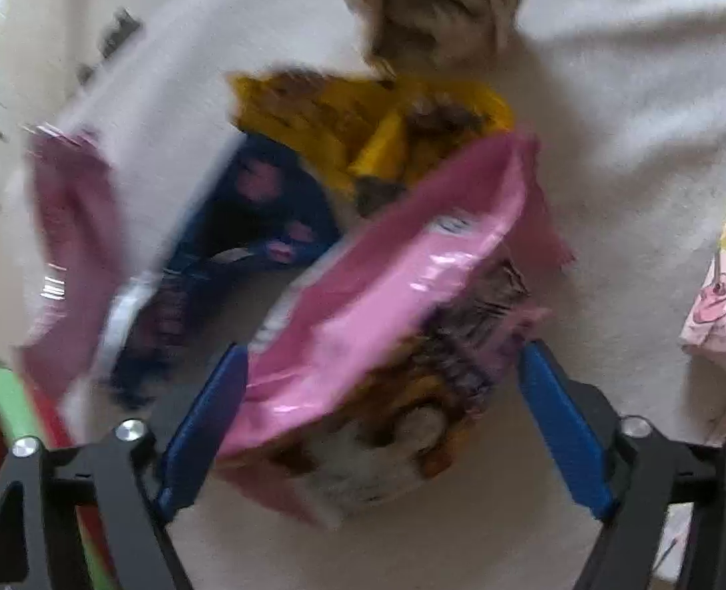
1. How far away does the pink bag at <387, 312> sit from the point where this was shot? Answer in inches.
4.2 inches
2. Distance of the blue wrapper at <253, 212> from the lens? Answer in inches.
5.6 inches
3. What's the z-distance of the spot at <559, 99> from the camera? Answer in inches.
5.6 inches
4. Can you tell how much farther the camera is from the spot at <54, 64> than from the spot at <386, 86>? Answer in inches.
24.6 inches
5. Determine the distance from the pink bag at <387, 312> to the spot at <273, 576>. Answer in inches.
5.4 inches
6. Please tell me the depth of the spot at <81, 60> as seen from the camera. Answer in inches.
35.8 inches
7. The spot at <54, 64> to the blue wrapper at <253, 212>, how far? Answer in inches.
46.8 inches
8. How far is the spot at <481, 63> from where the picture was taken? Answer in inches.
6.0 inches
